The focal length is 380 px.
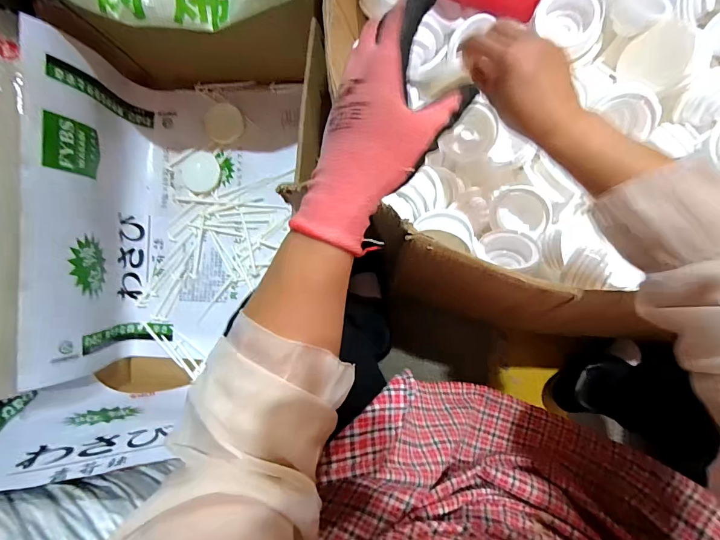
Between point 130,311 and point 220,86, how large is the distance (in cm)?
51.4

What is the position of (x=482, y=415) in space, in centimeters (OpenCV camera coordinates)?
(15.6, 18.5, 48.3)

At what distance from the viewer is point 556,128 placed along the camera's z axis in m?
0.317

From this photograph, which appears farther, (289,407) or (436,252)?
(436,252)

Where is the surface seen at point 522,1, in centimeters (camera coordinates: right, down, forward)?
(20.2, -33.4, 47.1)

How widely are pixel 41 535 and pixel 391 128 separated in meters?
0.563

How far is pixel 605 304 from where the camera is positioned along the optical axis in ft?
1.210

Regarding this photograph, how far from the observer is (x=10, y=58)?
1.873ft

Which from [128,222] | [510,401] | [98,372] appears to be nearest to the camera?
[510,401]

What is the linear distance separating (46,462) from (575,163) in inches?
27.34

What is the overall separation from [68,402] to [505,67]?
78.9cm

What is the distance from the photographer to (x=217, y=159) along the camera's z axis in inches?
31.14

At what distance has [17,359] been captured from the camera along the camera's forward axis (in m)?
0.562

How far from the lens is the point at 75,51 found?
64.6 centimetres

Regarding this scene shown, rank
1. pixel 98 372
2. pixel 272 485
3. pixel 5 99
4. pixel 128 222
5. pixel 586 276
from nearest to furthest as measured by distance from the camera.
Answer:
pixel 272 485
pixel 586 276
pixel 5 99
pixel 98 372
pixel 128 222

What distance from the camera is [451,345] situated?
80.2cm

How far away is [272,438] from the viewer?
0.255 metres

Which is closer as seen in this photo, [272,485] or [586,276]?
[272,485]

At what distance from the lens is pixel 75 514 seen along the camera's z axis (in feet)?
1.514

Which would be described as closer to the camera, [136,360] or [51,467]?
[51,467]

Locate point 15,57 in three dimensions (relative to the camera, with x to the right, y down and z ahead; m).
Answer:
(-0.522, -0.322, 0.573)

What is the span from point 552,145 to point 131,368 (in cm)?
87.1

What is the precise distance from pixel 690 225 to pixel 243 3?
1.841 feet
